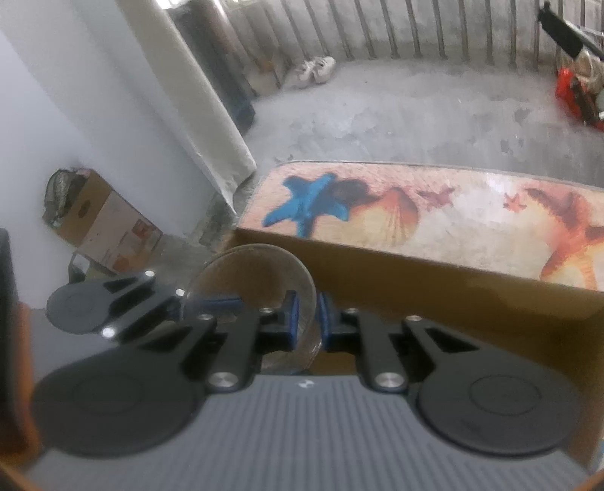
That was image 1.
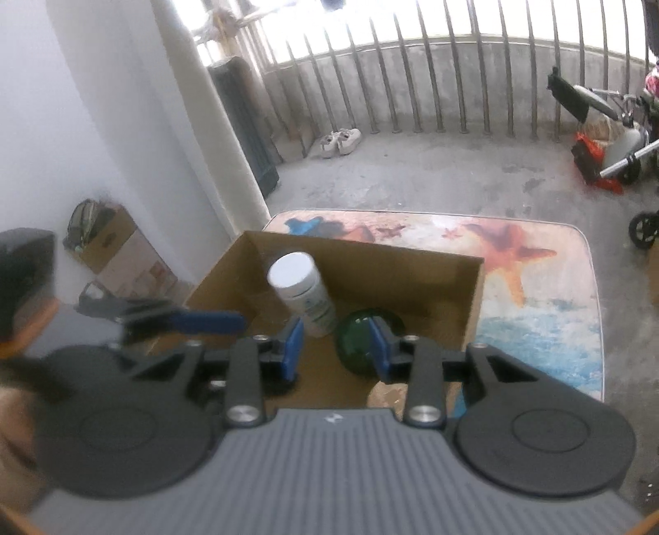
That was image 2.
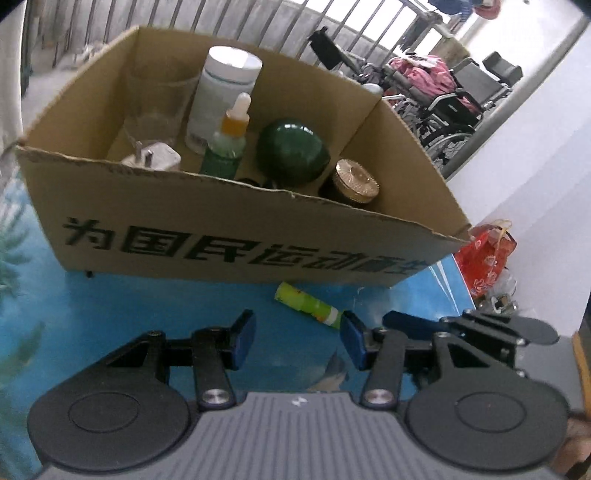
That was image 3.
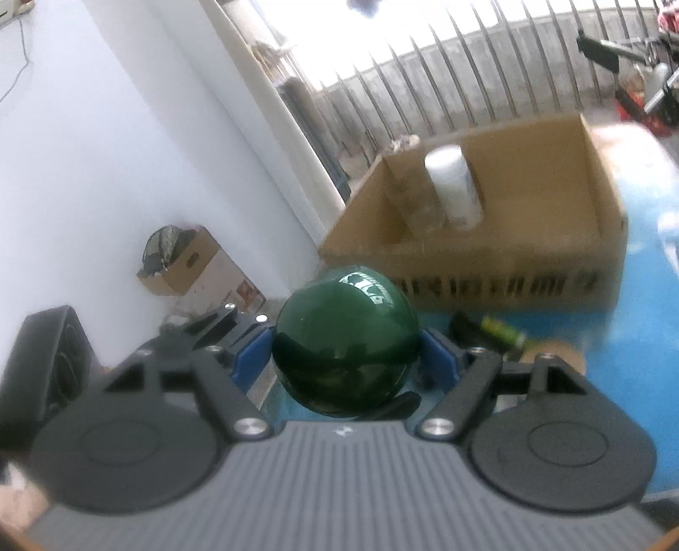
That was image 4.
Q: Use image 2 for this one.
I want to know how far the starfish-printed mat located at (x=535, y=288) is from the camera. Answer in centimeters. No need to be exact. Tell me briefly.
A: Depth: 35 centimetres.
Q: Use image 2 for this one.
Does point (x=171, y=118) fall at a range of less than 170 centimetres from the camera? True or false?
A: True
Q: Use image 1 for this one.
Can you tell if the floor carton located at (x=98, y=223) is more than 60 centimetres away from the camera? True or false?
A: True
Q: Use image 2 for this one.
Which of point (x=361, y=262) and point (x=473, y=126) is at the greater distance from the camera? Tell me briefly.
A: The farther one is point (x=473, y=126).
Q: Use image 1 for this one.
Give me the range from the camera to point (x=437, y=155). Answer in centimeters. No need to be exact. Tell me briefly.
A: Around 98 centimetres.
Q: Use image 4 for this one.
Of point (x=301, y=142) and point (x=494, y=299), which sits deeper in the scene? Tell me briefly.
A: Point (x=301, y=142).
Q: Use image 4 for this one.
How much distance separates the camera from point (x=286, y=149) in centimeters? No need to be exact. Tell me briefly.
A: The depth is 115 centimetres.
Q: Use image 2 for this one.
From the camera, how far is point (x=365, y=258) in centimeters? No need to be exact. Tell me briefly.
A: The depth is 34 centimetres.
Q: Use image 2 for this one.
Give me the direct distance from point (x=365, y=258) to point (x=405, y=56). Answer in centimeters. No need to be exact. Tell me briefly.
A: About 176 centimetres.
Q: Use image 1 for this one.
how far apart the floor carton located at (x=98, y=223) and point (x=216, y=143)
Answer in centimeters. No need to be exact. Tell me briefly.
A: It comes to 61 centimetres.
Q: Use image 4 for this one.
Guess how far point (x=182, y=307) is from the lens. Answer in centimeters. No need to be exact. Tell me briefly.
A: I'd estimate 135 centimetres.
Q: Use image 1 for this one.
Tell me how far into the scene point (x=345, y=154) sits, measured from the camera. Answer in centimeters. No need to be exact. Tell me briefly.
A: That's 114 centimetres.
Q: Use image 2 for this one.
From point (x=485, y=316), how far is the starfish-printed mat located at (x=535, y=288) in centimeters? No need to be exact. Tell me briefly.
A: They're about 9 centimetres apart.
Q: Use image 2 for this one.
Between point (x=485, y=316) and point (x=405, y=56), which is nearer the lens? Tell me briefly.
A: point (x=485, y=316)
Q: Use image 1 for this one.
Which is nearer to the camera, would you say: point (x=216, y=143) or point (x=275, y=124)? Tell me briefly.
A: I'd say point (x=216, y=143).
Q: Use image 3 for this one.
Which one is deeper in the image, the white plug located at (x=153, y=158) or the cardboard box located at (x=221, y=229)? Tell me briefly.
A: The white plug is further.
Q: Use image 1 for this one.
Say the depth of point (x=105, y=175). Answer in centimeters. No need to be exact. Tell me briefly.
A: 86 centimetres from the camera.
